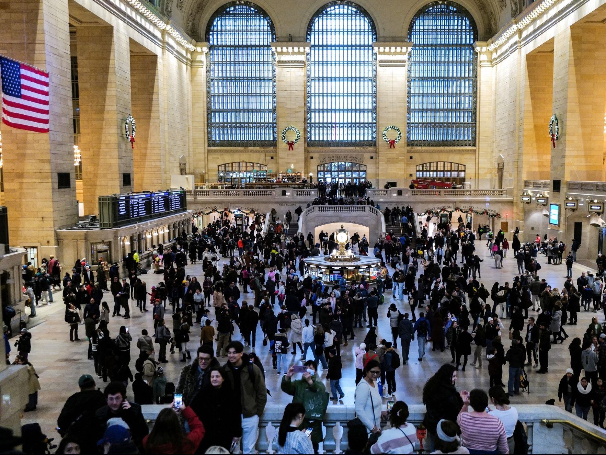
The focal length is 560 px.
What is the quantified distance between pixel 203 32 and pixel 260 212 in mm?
18208

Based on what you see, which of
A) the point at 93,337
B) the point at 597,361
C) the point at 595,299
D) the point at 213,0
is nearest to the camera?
the point at 597,361

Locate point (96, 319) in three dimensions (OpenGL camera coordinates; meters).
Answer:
(-5.06, -2.27, -13.79)

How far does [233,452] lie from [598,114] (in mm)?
30401

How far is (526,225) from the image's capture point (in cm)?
3741

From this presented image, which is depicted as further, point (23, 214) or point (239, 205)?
point (239, 205)

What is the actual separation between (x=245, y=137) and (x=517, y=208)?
23.5 m

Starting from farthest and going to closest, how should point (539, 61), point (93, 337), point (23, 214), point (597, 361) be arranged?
point (539, 61) → point (23, 214) → point (93, 337) → point (597, 361)

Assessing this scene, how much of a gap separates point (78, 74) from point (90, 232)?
1261cm

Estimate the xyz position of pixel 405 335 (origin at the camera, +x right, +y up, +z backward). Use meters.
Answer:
(2.32, -2.43, -12.69)

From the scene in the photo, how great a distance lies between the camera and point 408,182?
159 feet

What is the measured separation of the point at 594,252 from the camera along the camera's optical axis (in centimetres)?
2902

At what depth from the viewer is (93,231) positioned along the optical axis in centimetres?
2280

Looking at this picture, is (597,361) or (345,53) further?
(345,53)

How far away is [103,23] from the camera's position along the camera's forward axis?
29.3 m

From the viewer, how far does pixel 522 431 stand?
6.22 metres

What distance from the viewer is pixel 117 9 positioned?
3020 cm

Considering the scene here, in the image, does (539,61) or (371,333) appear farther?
(539,61)

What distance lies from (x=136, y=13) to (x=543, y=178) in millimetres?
28246

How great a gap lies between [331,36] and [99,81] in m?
24.3

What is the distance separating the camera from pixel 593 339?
36.9ft

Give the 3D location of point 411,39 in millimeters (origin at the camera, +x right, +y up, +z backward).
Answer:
(9257, 16003, -47812)

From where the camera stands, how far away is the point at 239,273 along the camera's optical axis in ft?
72.3
